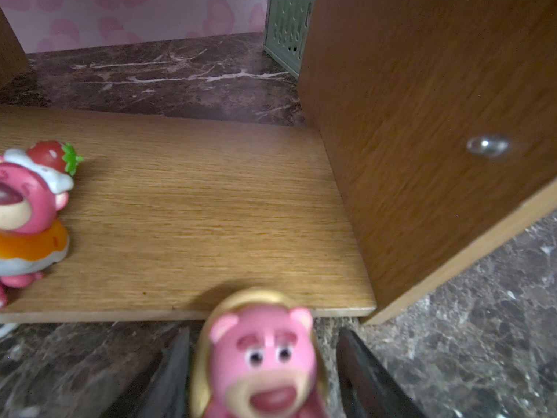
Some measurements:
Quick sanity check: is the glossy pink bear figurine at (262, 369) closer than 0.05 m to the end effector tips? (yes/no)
yes

